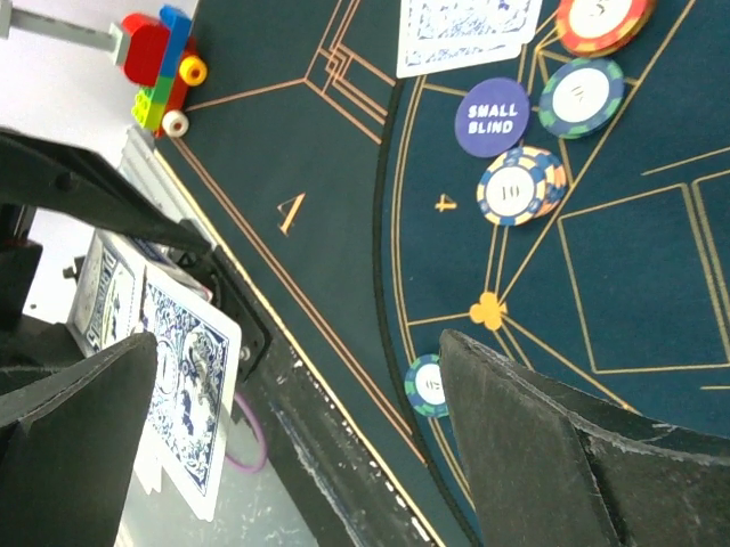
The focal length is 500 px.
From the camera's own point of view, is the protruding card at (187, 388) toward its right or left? left
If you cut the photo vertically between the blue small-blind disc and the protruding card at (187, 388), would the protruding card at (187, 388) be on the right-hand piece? no
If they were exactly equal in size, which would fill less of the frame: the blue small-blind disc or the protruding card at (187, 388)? the blue small-blind disc
